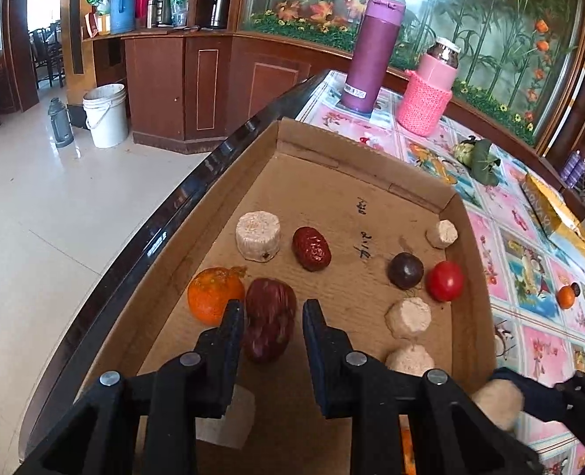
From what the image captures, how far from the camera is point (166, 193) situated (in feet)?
4.045

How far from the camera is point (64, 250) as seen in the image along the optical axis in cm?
89.2

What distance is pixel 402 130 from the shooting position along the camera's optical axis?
0.418m

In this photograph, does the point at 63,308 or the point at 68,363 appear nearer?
the point at 68,363

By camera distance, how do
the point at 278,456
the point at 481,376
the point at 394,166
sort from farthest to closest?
1. the point at 394,166
2. the point at 481,376
3. the point at 278,456

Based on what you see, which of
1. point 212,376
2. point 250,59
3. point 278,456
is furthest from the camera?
point 250,59

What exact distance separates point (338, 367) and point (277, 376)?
2.67 inches

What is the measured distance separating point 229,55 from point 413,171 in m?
1.312

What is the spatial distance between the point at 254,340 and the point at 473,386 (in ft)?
0.476

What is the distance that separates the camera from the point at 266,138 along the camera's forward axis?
0.234 m

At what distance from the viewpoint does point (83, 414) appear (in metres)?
0.044

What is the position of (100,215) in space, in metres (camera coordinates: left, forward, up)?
(0.917, 1.058, 0.105)

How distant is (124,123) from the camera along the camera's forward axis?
1399 millimetres

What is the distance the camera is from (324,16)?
939 mm

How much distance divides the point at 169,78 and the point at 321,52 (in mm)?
775

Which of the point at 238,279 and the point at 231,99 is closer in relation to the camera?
the point at 238,279

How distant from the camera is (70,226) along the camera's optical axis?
974mm

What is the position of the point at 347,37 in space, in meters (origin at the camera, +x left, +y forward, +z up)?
(-0.281, 1.013, 0.955)

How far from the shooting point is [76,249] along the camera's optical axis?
91.3 centimetres

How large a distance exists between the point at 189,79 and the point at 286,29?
55.5 centimetres

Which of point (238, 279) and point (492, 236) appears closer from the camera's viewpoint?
point (238, 279)

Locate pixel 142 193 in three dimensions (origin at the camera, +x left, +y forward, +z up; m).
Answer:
(0.752, 1.202, 0.222)

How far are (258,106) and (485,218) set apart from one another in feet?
4.296
